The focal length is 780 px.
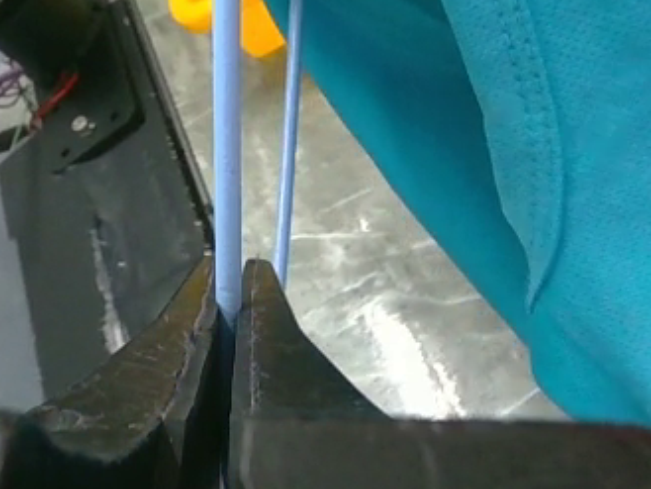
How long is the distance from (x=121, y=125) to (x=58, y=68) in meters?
0.08

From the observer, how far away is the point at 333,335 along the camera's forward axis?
0.35 metres

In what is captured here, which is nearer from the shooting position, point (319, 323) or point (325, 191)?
point (319, 323)

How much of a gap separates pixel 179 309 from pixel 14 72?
0.48 m

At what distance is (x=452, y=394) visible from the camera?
1.038 ft

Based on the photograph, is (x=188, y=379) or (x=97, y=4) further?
(x=97, y=4)

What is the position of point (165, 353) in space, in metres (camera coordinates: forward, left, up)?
(0.097, 0.020, -0.013)

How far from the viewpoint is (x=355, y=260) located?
14.10 inches

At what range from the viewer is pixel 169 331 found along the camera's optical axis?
10.4cm

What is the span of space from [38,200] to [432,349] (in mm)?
274

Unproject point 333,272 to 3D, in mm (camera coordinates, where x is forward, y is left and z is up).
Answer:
(361, -3, -12)

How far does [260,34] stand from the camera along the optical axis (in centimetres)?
41.1

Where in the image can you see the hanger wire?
(224, 6)

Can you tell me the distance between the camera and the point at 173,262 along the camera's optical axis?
40.4 cm

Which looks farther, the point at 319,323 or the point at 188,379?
the point at 319,323

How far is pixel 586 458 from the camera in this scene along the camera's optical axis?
3.5 cm

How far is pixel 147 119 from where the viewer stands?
1.498 feet

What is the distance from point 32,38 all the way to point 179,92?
3.98 inches
